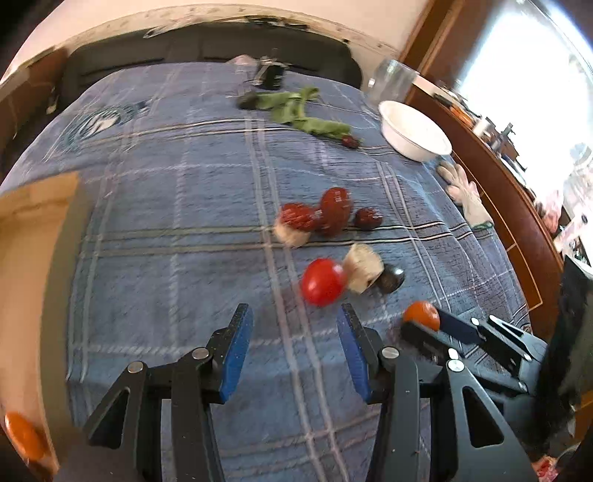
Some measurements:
<question>From the camera's point of view, which is nearer: the point at (288, 182) or the red tomato at (321, 282)?</question>
<answer>the red tomato at (321, 282)</answer>
<question>Distance from camera to the point at (399, 81): does it exceed 58 cm?</question>
<answer>no</answer>
<question>Estimate the distance from the camera to the point at (326, 88).</question>
<answer>roughly 42.6 cm</answer>
